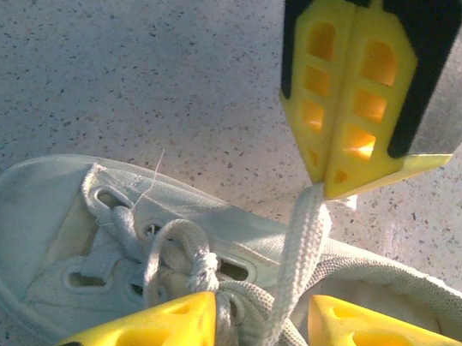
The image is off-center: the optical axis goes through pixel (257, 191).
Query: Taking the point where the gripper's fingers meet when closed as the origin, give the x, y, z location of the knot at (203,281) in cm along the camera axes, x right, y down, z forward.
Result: (-2.0, -0.4, 1.9)
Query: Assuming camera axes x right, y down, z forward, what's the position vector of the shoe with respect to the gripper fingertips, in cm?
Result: (-7.4, -1.2, 5.6)
